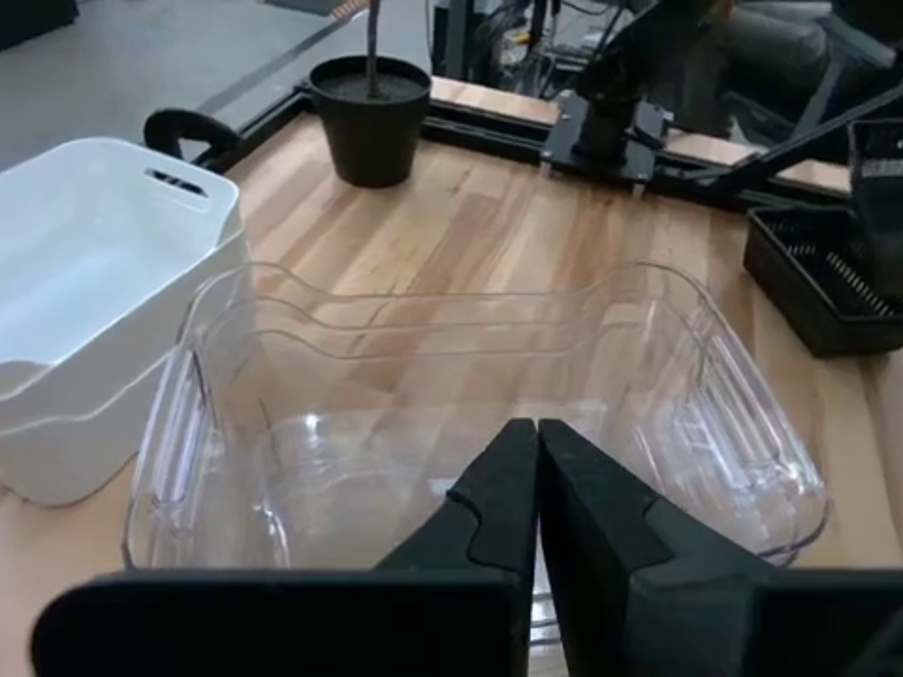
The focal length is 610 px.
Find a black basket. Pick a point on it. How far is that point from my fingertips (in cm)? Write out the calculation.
Where the fingertips would meet: at (545, 450), depth ≈ 11.0 cm
Black basket: at (847, 322), depth ≈ 49.3 cm
Forward = object depth − fingertip depth = 49.3 − 11.0 = 38.3 cm
Right of the fingertips ≈ 28.2 cm
Down from the fingertips ≈ -3.6 cm
Straight-line distance = √(forward² + right² + down²) = √(38.3² + 28.2² + (-3.6)²) = 47.7 cm
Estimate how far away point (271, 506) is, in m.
0.376
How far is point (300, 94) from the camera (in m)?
0.748
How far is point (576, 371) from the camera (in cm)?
48.6
